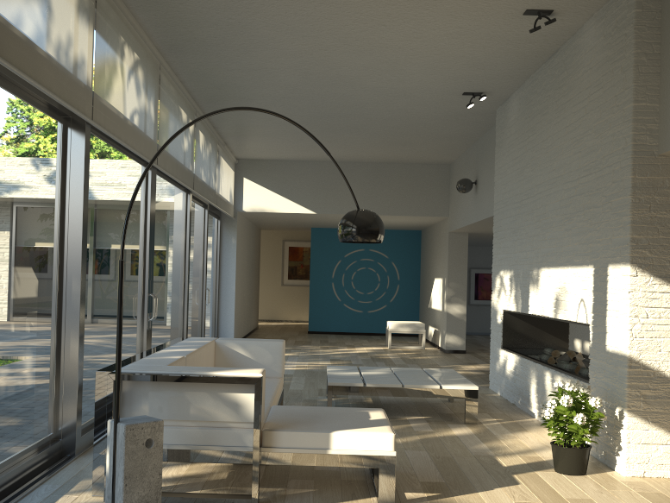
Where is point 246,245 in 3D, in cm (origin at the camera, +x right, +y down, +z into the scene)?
(-162, -11, 1392)

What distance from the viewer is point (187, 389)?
3.86 m

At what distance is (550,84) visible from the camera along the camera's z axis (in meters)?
6.48

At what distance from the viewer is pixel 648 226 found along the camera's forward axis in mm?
4710

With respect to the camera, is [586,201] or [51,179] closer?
[51,179]

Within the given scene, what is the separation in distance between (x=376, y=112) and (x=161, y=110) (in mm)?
2836

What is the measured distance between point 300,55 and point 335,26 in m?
0.83

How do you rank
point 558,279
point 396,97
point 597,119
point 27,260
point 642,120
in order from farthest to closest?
point 396,97 → point 558,279 → point 597,119 → point 642,120 → point 27,260

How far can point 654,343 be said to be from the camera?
4.68m

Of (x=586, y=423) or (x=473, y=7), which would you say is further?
(x=473, y=7)

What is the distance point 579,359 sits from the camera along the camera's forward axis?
649 cm

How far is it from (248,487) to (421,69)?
13.9 ft

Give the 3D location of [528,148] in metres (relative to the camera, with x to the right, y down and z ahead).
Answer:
(1.78, -0.94, 7.13)

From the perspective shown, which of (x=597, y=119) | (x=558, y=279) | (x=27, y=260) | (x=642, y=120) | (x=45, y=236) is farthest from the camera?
(x=558, y=279)

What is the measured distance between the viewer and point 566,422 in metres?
4.61

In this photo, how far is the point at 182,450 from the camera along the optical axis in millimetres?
3855

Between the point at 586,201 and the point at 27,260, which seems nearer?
the point at 27,260

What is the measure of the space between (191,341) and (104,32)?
7.39 feet

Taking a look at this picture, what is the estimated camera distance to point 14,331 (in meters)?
3.99

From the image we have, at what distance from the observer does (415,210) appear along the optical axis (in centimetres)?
1244

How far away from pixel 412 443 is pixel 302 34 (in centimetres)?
321

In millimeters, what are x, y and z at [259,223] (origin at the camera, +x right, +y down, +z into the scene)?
(-1483, -554, 14900)

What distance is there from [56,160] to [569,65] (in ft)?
12.6
